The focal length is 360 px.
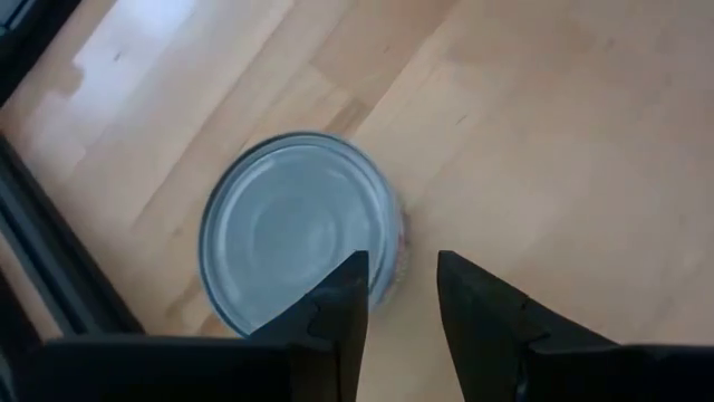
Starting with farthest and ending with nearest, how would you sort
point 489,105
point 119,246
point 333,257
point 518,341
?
point 119,246 > point 489,105 > point 333,257 > point 518,341

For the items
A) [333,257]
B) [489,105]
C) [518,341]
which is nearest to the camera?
[518,341]

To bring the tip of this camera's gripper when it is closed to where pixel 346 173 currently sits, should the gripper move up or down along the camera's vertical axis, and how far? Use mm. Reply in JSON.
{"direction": "up", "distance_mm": 30}

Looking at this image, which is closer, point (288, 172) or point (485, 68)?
point (288, 172)

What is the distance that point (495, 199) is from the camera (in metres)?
0.142

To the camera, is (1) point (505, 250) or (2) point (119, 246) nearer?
(1) point (505, 250)

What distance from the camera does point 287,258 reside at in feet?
0.416

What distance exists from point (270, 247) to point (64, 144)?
0.174 metres

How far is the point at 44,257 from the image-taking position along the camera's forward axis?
0.606ft

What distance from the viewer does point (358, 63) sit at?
0.170 meters

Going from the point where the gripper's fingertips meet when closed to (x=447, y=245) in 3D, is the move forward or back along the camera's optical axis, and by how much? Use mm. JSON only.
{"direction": "forward", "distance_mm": 34}

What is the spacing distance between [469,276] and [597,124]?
3.78 inches

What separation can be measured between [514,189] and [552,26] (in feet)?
0.235

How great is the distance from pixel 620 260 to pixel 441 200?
2.63 inches

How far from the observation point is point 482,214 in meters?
0.143

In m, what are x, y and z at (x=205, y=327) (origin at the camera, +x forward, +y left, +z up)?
(0.165, 0.071, -0.056)

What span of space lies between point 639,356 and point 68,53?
0.308 m

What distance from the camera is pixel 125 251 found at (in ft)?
0.608

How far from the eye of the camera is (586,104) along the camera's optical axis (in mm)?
140

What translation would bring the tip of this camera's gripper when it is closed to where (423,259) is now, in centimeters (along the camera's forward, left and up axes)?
(3.6, -1.5, -0.3)

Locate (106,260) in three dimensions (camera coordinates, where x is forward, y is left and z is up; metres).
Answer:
(0.188, 0.133, -0.029)

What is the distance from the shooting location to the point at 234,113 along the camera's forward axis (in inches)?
7.21

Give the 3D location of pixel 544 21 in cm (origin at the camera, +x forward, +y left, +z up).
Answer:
(15.1, -7.8, 7.7)

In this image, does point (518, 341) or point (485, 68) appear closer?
point (518, 341)

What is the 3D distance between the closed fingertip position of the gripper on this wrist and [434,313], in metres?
0.043

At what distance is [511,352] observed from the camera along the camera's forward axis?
64mm

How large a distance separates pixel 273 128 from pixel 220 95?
4.0 cm
